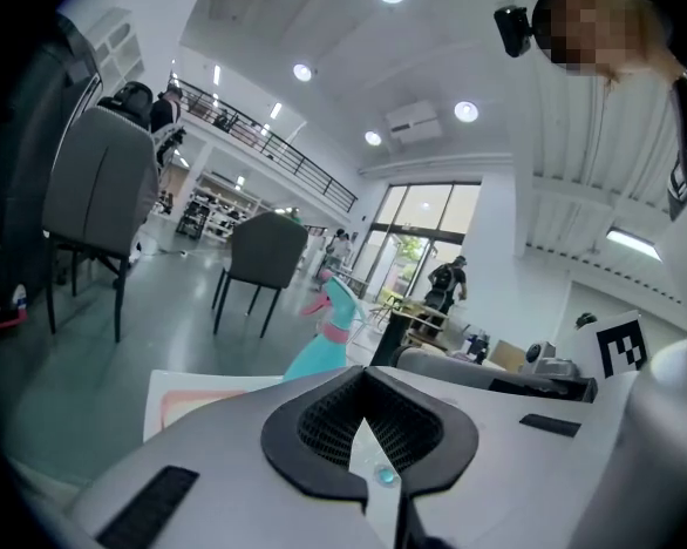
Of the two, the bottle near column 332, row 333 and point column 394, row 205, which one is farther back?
Point column 394, row 205.
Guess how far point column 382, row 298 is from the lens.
4.91 m.
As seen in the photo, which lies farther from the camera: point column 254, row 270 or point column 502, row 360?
Point column 502, row 360.
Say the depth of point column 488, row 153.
2.98 m.
